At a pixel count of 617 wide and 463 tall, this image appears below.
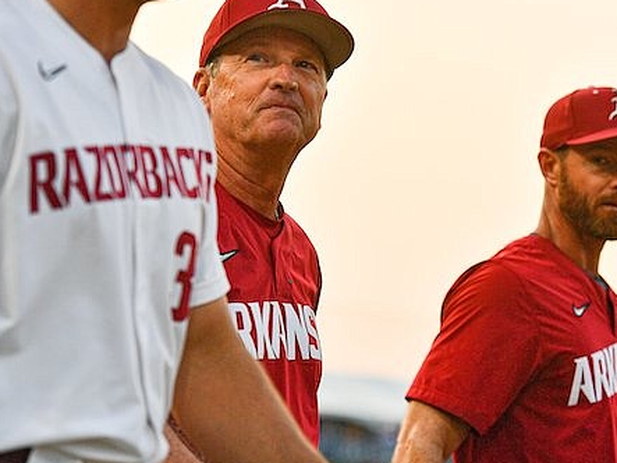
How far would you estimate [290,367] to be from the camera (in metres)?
8.66

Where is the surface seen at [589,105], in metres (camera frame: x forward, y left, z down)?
(11.70, -0.92, -0.41)

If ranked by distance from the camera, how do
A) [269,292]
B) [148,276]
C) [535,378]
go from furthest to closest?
[535,378]
[269,292]
[148,276]

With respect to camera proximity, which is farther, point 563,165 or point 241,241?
point 563,165

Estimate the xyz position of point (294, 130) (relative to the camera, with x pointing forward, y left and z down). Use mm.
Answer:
(9204, 36, -259)

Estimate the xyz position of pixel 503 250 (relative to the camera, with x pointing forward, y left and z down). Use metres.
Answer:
(11.13, -0.61, 0.06)

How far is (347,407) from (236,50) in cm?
2256

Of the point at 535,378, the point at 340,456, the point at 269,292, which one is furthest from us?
the point at 340,456

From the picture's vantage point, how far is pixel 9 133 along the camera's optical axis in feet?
16.7

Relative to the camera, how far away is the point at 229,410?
20.5ft

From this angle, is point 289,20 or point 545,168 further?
point 545,168

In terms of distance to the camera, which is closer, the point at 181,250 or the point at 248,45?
the point at 181,250

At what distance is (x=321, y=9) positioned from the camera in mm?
9493

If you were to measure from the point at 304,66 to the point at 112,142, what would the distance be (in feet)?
13.3

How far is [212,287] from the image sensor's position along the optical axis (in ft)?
20.5

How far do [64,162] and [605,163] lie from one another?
6518mm

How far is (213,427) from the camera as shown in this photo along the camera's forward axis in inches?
246

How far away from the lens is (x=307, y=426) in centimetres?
880

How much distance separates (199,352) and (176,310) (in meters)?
0.47

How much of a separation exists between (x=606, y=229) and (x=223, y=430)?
5177 millimetres

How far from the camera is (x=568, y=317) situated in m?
10.6

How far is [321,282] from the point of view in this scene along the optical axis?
9.70 m

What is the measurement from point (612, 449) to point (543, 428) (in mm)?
260
